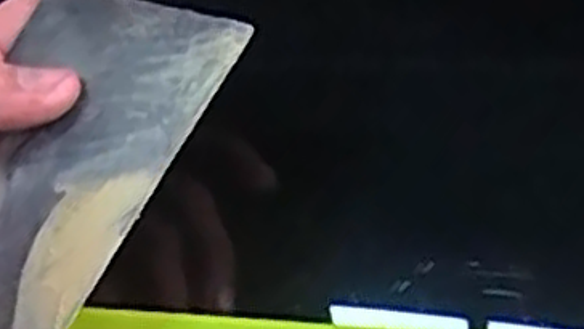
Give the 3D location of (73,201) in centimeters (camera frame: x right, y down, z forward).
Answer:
(-6.4, 1.1, 31.5)

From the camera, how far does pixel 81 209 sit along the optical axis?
0.31m

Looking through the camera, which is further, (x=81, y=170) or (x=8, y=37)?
(x=8, y=37)

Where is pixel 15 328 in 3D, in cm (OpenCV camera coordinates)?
(-8.0, 4.7, 30.9)

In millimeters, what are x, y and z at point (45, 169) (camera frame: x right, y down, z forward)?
(-75, 1, 326)

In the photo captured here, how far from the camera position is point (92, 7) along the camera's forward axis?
345mm

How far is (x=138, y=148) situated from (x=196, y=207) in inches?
3.49

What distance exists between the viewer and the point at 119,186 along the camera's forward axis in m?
0.31

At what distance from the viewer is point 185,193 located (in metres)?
0.40

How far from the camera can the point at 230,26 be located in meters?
0.31

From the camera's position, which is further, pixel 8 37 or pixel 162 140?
pixel 8 37

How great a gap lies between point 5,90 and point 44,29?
0.04 meters

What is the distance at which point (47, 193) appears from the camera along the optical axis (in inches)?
12.70

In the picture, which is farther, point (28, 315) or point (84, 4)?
point (84, 4)

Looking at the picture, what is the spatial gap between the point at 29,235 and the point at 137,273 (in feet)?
0.25

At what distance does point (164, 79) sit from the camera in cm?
31.6

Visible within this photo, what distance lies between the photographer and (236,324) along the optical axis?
1.050 ft

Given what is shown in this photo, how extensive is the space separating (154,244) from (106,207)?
8.4 centimetres

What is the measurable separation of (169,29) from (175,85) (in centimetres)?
2.1

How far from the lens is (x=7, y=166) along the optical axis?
334 mm

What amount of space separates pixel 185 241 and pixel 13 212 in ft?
0.26
